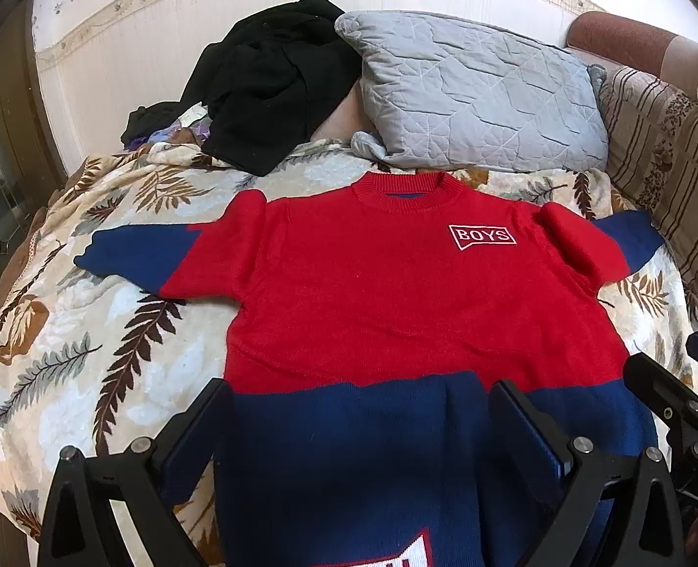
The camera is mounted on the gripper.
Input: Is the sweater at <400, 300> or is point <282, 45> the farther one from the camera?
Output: point <282, 45>
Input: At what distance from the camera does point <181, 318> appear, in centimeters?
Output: 26
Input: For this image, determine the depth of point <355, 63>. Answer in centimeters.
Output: 48
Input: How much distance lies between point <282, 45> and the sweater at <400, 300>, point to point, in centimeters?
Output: 62
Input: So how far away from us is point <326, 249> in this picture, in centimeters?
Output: 32
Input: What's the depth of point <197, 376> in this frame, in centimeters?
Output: 22
